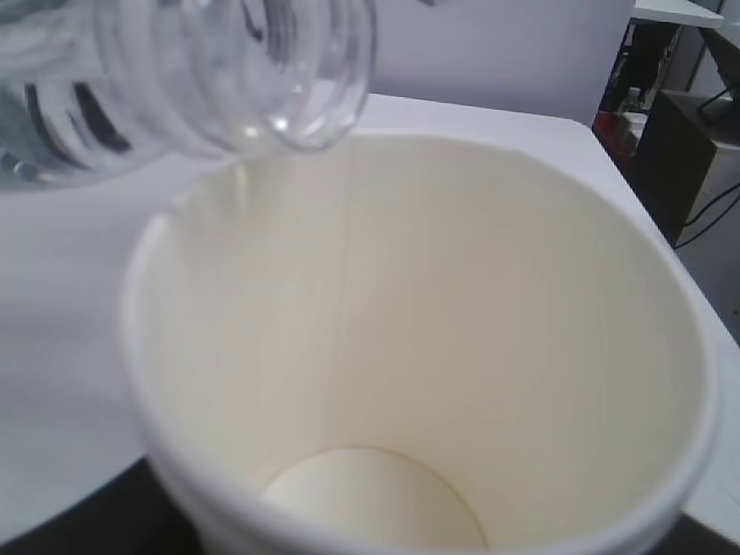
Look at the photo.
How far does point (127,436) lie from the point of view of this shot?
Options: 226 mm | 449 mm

226 mm

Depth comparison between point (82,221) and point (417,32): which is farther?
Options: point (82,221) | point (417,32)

point (417,32)

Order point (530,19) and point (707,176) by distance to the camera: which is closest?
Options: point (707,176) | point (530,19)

point (530,19)

